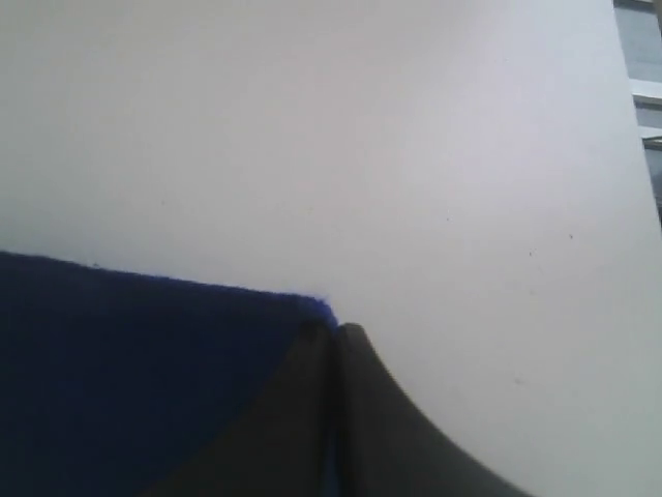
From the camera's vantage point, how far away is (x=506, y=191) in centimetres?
38.4

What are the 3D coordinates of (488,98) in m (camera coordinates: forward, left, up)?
(0.416, -0.129, 0.102)

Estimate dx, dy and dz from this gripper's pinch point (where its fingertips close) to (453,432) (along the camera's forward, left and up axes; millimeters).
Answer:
(191, -76, -94)

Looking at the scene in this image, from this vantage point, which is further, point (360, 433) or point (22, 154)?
point (22, 154)

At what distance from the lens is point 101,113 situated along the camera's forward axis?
1.188ft

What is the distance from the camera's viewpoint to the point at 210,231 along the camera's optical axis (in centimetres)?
33.9

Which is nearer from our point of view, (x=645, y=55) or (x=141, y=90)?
(x=141, y=90)

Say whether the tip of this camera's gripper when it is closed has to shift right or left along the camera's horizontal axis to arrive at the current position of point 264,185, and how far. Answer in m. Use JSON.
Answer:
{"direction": "left", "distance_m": 0.045}

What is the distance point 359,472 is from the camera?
0.07m

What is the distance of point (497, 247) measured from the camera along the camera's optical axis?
14.34 inches

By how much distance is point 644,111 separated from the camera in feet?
5.03

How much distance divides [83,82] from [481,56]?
0.31 meters

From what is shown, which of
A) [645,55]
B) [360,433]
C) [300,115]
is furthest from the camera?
[645,55]

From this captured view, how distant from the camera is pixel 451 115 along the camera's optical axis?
40.4cm

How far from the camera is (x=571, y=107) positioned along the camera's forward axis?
424 mm

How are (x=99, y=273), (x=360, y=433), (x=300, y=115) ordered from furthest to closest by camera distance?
(x=300, y=115) > (x=99, y=273) > (x=360, y=433)

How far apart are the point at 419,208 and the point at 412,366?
111mm

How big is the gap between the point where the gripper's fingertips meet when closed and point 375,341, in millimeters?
212

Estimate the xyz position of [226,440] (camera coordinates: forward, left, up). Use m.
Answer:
(0.069, 0.014, -0.029)

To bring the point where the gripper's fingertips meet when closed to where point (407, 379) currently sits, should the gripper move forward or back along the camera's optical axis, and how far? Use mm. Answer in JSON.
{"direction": "forward", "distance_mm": 199}

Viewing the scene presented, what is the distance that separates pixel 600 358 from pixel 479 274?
9.5 cm

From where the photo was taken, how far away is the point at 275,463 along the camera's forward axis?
0.07 metres

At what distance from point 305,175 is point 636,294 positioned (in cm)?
25.0

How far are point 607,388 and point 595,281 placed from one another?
0.241 feet

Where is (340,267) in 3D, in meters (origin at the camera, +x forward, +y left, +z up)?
(0.342, -0.008, -0.029)

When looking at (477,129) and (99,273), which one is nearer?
(99,273)

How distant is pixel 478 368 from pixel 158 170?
0.820 feet
